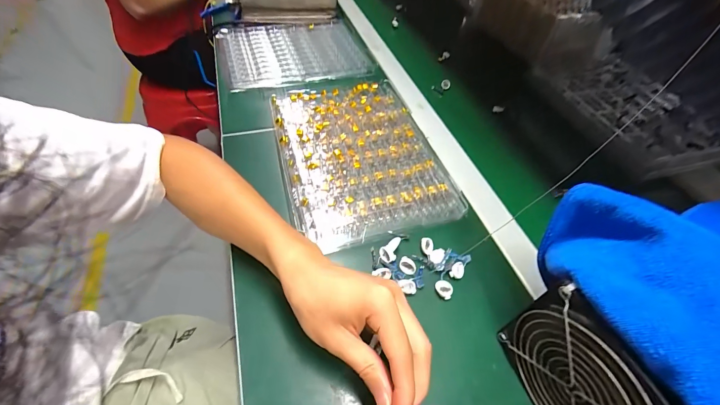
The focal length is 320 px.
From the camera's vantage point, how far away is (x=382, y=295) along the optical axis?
0.753 feet

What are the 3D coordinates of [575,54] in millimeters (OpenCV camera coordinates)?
(452, -311, 671)

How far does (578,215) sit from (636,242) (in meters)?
0.04

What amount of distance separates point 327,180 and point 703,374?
33.5 centimetres

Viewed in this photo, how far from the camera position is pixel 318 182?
15.38 inches

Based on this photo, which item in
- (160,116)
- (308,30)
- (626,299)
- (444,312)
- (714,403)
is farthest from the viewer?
(308,30)

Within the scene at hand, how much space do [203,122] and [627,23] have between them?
49.7cm

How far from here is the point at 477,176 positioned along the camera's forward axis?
461 mm

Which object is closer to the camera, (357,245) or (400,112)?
(357,245)

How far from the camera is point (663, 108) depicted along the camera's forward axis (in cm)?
53.7

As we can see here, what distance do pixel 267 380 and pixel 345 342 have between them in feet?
0.33

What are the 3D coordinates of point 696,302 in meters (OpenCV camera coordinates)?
(0.182, 0.054, 0.174)

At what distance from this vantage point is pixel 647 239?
206mm

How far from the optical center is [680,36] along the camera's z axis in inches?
17.16

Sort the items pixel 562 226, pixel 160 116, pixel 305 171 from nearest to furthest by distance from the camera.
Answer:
pixel 562 226, pixel 305 171, pixel 160 116

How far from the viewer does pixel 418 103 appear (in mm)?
538

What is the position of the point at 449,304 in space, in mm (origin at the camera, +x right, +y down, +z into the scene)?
(92, 105, 329)

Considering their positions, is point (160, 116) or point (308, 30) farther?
point (308, 30)

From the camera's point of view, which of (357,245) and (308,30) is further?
(308,30)

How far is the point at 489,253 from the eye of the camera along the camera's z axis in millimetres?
373

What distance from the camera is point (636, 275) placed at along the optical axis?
202mm

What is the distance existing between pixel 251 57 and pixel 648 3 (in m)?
0.51

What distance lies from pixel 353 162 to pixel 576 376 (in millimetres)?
301
